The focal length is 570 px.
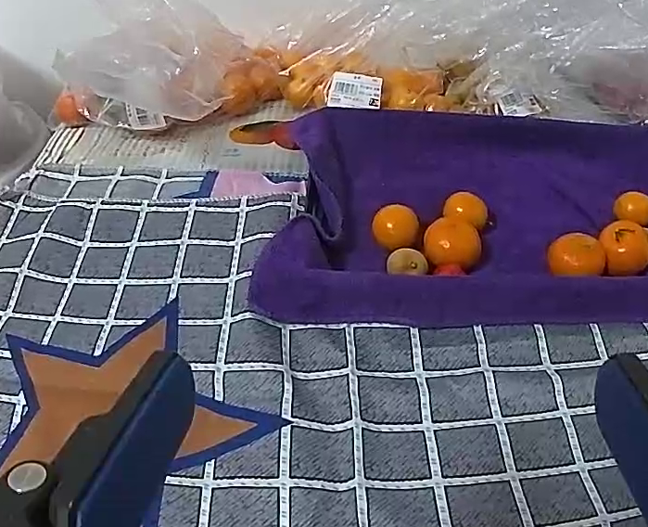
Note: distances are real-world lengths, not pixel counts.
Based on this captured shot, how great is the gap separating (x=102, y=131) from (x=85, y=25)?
0.523ft

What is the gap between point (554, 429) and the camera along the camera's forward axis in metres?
0.310

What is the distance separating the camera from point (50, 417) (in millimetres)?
313

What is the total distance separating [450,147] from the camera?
497 mm

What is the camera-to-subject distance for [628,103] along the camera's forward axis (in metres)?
0.490

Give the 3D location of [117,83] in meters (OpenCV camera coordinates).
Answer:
(-0.169, -0.138, 0.420)

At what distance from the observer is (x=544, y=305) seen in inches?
14.09

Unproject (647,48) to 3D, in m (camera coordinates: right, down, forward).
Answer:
(0.291, -0.192, 0.431)

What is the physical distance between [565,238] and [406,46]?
266mm

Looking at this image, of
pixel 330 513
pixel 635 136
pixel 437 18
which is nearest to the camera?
pixel 330 513

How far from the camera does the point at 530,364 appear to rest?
35.0 cm

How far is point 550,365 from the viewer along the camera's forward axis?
34.8cm

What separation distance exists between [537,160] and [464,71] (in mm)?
129

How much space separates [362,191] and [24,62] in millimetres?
486

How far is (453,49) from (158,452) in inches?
20.60

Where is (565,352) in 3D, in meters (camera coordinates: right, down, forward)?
(0.158, 0.062, 0.353)

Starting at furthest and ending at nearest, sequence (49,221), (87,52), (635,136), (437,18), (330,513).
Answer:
1. (437,18)
2. (635,136)
3. (49,221)
4. (87,52)
5. (330,513)

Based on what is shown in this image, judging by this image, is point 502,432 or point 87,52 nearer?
point 502,432

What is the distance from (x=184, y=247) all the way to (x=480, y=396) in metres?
0.239

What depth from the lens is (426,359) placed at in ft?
1.162

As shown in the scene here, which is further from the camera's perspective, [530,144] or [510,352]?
[530,144]

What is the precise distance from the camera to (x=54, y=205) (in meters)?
0.455

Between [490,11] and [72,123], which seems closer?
[490,11]
